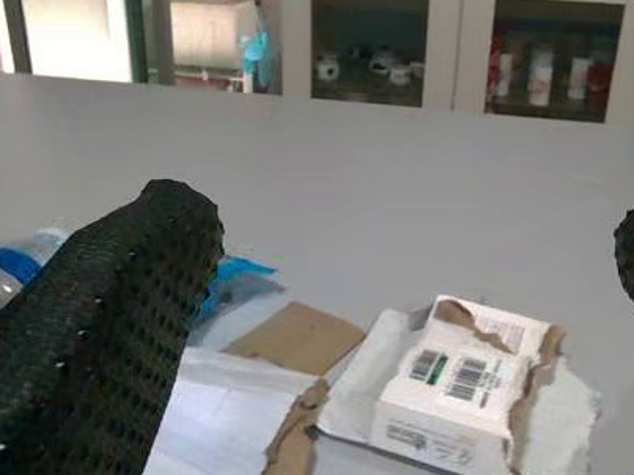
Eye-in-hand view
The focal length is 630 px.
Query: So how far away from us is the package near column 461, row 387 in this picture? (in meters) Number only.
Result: 0.282
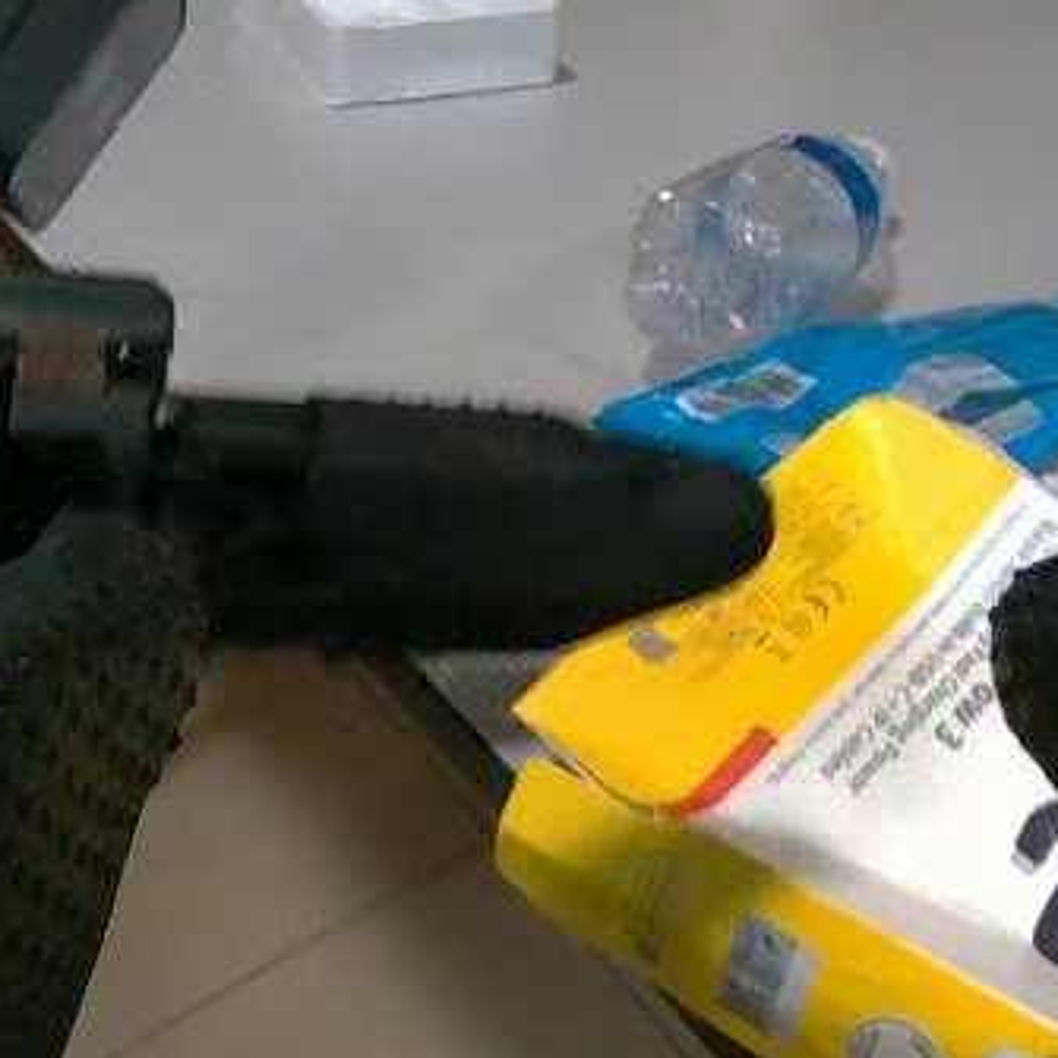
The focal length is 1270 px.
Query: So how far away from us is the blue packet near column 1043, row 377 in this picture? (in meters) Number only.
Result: 0.320
